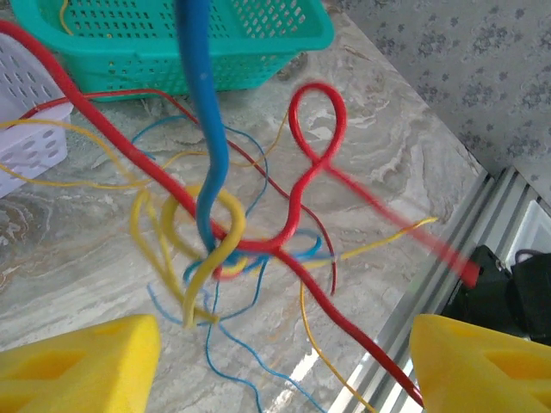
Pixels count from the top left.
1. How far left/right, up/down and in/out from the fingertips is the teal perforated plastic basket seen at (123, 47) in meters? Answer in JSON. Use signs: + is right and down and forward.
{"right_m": -0.110, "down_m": -0.071, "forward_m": 0.182}
